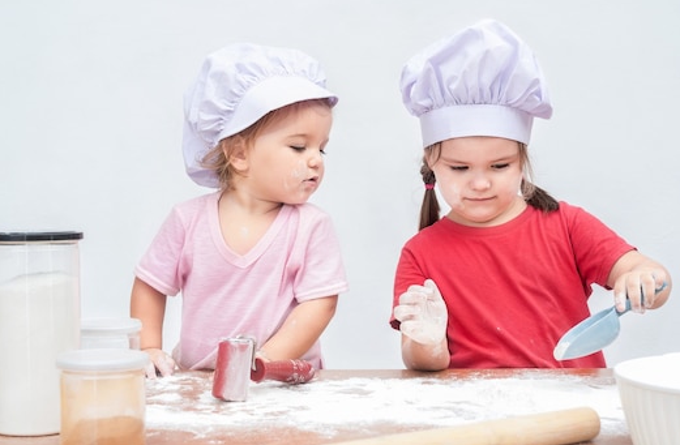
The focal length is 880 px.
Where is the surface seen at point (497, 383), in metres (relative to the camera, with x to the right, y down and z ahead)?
(0.19, 0.20, 1.08)

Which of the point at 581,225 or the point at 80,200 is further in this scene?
the point at 80,200

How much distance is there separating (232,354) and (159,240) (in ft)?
1.68

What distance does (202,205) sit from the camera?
146 centimetres

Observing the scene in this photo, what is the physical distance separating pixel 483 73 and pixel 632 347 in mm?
1273

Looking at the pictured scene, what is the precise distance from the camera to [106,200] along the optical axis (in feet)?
7.57

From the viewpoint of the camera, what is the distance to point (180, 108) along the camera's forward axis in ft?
7.61

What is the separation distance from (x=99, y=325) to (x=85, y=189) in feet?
4.52

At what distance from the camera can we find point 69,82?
2.30m

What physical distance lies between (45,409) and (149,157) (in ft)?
5.07

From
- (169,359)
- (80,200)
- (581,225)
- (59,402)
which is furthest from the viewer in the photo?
(80,200)

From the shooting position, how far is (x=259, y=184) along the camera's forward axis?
1.41 metres

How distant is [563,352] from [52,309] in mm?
593

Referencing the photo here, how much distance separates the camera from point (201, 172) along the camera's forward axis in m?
1.50

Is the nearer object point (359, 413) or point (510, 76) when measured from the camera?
point (359, 413)

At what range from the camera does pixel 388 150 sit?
2.31 m

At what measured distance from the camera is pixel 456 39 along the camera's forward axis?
1322mm

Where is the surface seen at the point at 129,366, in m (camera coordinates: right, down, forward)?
(-0.18, 0.12, 0.76)

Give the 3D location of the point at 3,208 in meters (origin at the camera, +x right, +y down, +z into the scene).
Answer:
(-0.88, -0.04, 2.30)

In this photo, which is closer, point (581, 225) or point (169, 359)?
point (169, 359)

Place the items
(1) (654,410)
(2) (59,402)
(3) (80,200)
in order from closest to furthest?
1. (1) (654,410)
2. (2) (59,402)
3. (3) (80,200)

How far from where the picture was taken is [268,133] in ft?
4.54

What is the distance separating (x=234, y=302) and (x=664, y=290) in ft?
2.13
